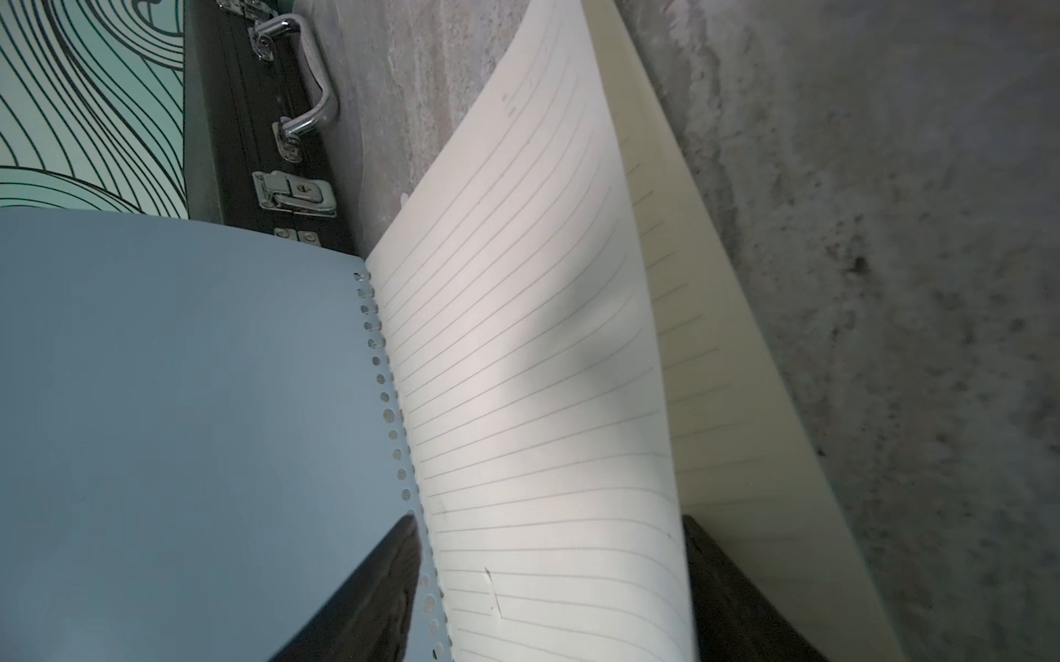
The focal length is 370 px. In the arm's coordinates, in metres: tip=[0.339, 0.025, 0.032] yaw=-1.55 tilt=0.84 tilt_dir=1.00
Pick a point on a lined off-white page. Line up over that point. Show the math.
Lined off-white page: pixel (509, 283)
Going straight down, the gripper lands at: (604, 498)
Offset right in the image: about -0.041 m
Offset up in the image: about 0.064 m
Image right, in the arm's axes = (cos(yaw), sin(yaw)) = (cos(-1.55), sin(-1.55)) = (0.021, -1.000)
Image up, in the arm's axes = (-sin(yaw), cos(yaw)) = (1.000, 0.021)
Move = offset right * image right + offset up * image up = -0.041 * (0.021, -1.000) + 0.064 * (1.000, 0.021) = (0.063, 0.042) m
Goal = tip + move = (0.339, 0.025) + (0.063, 0.042) = (0.402, 0.067) m
Distance to move = sqrt(0.063^2 + 0.042^2) = 0.076 m
Lined up before the move (within 0.02 m)? 0.076 >= 0.02, so no
